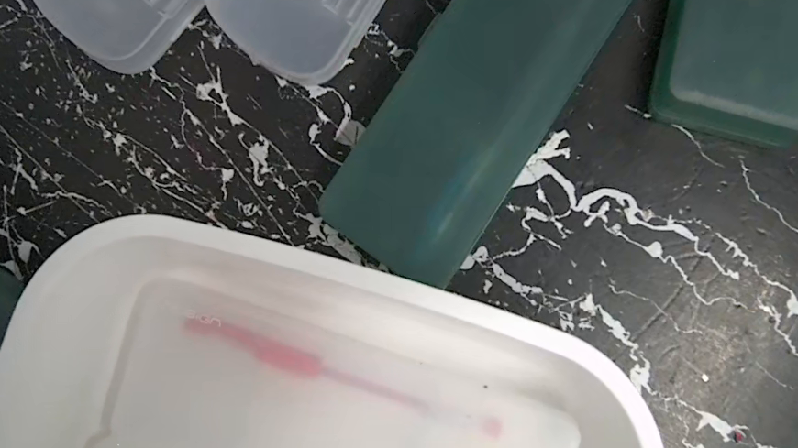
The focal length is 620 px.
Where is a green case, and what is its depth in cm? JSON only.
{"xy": [422, 182], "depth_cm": 27.7}
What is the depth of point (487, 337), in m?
0.242
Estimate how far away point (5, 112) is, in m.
0.316
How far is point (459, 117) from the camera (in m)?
0.279
